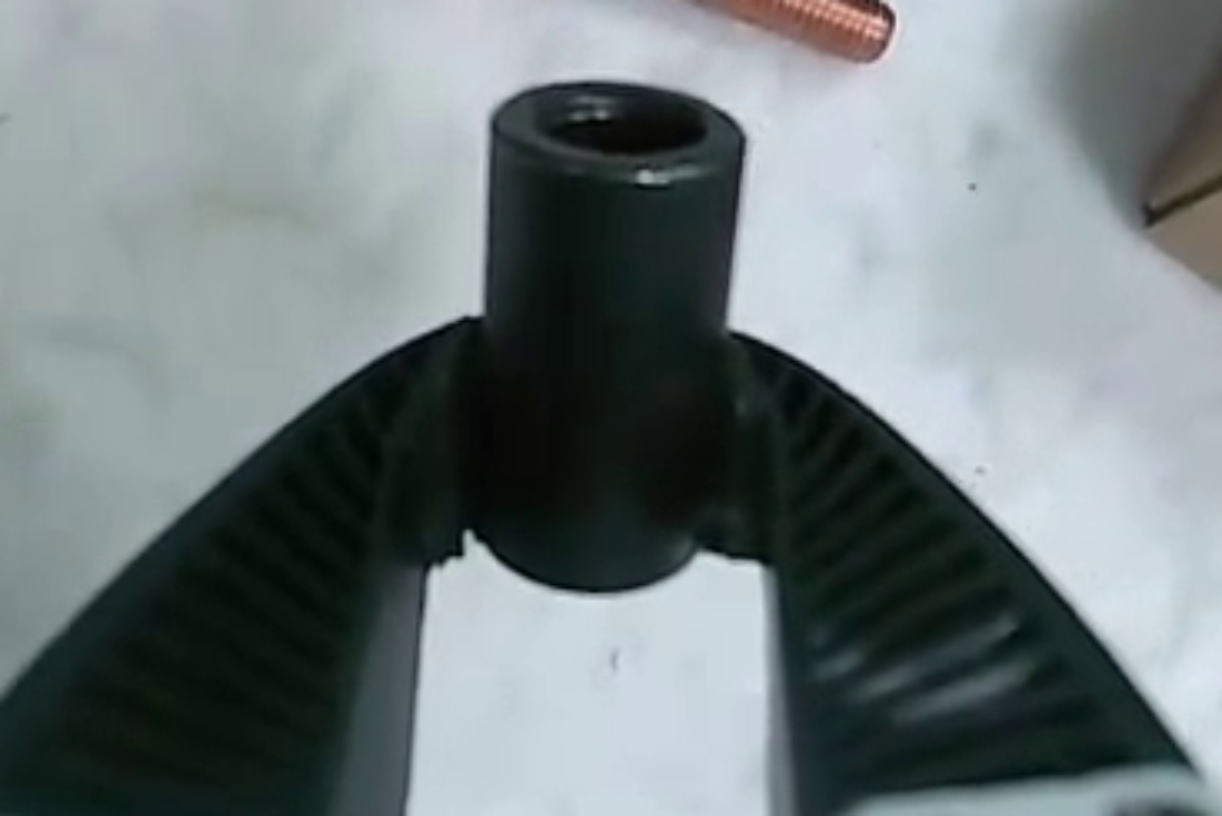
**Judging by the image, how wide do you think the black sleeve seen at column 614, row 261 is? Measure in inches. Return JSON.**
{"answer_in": 0.8}

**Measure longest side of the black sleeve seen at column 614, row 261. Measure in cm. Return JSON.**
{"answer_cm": 4.2}

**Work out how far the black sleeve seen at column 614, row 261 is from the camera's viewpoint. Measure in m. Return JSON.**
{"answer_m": 0.113}

